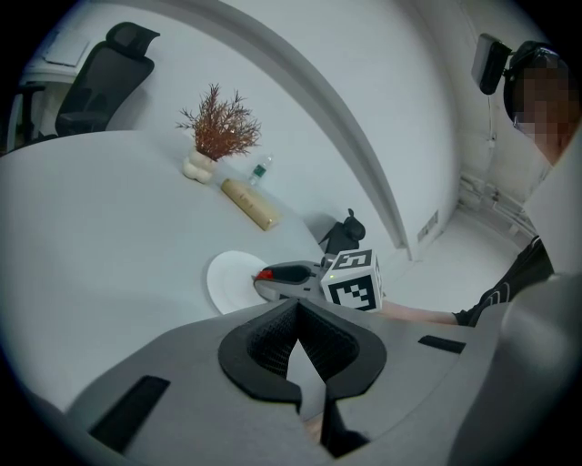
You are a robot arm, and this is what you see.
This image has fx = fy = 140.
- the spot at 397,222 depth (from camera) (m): 1.420
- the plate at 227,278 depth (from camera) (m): 0.197
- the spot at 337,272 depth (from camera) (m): 0.155
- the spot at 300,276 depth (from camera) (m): 0.248
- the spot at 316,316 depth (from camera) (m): 0.083
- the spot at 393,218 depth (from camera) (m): 1.439
